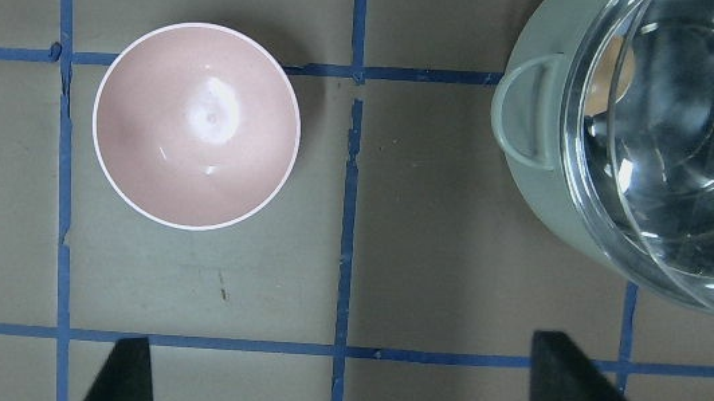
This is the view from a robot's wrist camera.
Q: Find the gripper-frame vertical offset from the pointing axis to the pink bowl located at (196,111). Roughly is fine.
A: 0.03 meters up.
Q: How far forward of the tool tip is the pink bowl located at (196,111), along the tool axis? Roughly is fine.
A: About 0.35 meters.
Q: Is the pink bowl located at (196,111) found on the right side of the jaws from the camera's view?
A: Nope
